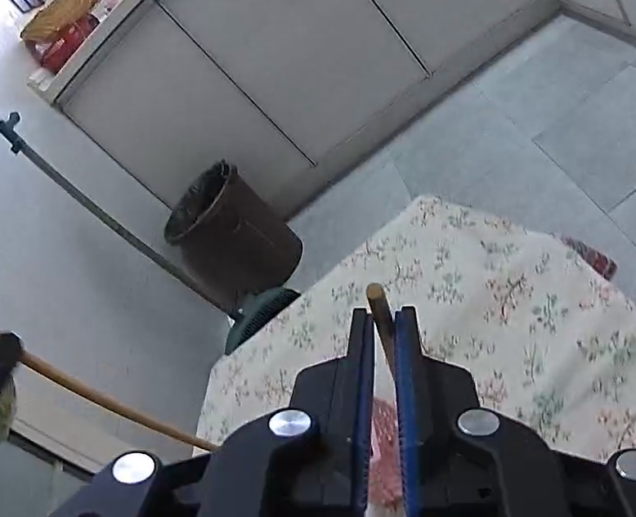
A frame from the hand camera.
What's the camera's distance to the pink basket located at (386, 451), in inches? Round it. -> 15 inches, roughly.
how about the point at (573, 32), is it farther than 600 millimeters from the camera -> yes
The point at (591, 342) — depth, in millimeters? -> The point at (591, 342) sits about 389 millimeters away.
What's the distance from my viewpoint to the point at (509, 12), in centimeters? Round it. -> Estimated at 117 centimeters.
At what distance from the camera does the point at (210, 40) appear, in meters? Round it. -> Roughly 1.15 meters from the viewpoint.
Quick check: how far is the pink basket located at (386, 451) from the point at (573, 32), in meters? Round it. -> Close to 1.19 meters.
